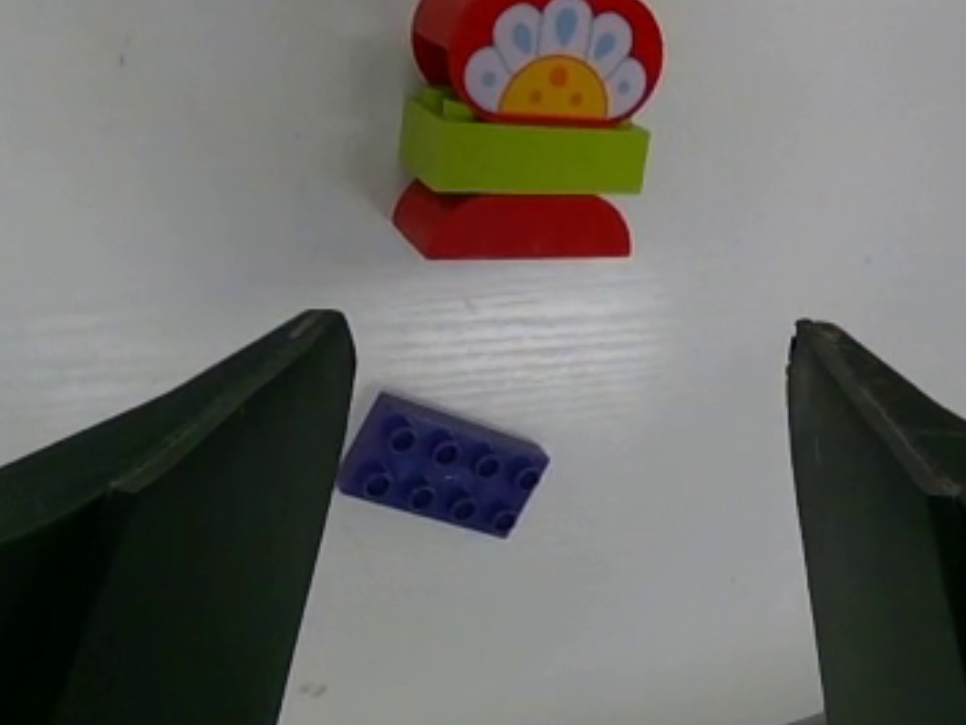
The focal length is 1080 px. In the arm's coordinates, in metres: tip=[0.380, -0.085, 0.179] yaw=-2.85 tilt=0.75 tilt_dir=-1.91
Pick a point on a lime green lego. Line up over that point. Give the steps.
Lime green lego: at (450, 149)
Spot straight below the gripper: (285, 119)
Gap right in the image ≈ 0.035 m
Gap up in the image ≈ -0.005 m
Image right, in the arm's axes = (cos(yaw), sin(yaw)) = (cos(-2.85), sin(-2.85)) = (-0.958, -0.287)
Image up, in the arm's axes = (-sin(yaw), cos(yaw)) = (0.287, -0.958)
Move = gap right · image right + gap up · image up = 0.035 · (-0.958, -0.287) + (-0.005) · (0.287, -0.958) = (-0.035, -0.005) m
Goal = tip + move = (0.380, -0.085) + (-0.035, -0.005) = (0.345, -0.090) m
Distance to move = √((-0.035)² + (-0.005)²) = 0.035 m
Lined up before moving (within 0.02 m)? 0.035 ≥ 0.02, so no
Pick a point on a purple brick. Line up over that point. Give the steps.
Purple brick: at (420, 458)
Spot straight below the gripper: (285, 119)
Gap right in the image ≈ 0.031 m
Gap up in the image ≈ -0.109 m
Image right, in the arm's axes = (cos(yaw), sin(yaw)) = (cos(-2.85), sin(-2.85)) = (-0.958, -0.287)
Image up, in the arm's axes = (-sin(yaw), cos(yaw)) = (0.287, -0.958)
Move = gap right · image right + gap up · image up = 0.031 · (-0.958, -0.287) + (-0.109) · (0.287, -0.958) = (-0.061, 0.096) m
Goal = tip + move = (0.380, -0.085) + (-0.061, 0.096) = (0.319, 0.011) m
Distance to move = √((-0.061)² + 0.096²) = 0.114 m
Lined up before moving (within 0.02 m)? 0.114 ≥ 0.02, so no
